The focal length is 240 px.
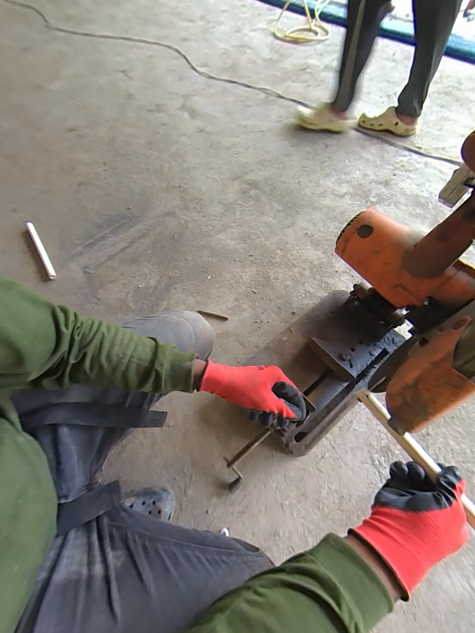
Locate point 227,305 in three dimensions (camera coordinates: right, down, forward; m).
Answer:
(-0.033, -0.039, 0.806)

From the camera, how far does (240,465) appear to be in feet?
2.02

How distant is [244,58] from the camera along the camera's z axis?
1462 millimetres

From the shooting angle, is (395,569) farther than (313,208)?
No

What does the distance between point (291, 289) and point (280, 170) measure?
2.086ft

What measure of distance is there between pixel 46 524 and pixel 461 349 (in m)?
0.48

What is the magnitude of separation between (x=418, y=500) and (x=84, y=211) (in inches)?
51.95

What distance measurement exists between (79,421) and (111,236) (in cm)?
82.8

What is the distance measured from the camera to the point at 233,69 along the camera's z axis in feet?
4.85

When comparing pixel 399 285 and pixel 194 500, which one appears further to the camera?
pixel 194 500

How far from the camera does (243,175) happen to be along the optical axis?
1.07 meters

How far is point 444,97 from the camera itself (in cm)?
132.3

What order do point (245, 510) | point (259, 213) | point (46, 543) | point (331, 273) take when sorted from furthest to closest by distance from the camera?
point (259, 213), point (331, 273), point (245, 510), point (46, 543)

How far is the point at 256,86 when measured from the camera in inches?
53.34

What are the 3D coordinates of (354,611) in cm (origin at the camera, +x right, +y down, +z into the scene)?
(10.9, 27.6, 22.0)

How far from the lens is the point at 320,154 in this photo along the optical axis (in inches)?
43.89

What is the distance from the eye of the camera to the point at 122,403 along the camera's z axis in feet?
1.31

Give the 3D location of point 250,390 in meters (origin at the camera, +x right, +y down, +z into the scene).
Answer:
(0.019, 0.109, 0.345)

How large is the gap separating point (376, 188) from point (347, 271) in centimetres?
48.2

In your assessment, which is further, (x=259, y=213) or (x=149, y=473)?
(x=259, y=213)

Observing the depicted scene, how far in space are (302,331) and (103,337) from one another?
20.18 inches

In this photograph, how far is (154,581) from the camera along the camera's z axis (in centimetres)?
27.8

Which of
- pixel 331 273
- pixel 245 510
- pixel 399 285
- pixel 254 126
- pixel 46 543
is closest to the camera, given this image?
pixel 46 543
